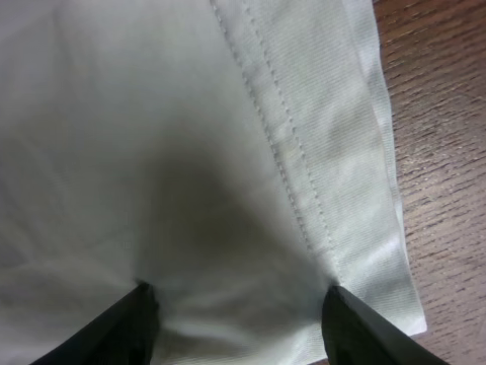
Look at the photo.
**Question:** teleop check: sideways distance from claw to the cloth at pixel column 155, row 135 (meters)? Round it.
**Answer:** left by 0.02

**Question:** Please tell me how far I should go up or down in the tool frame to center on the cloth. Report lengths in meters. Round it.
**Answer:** up by 0.05

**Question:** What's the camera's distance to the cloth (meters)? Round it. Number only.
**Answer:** 0.08

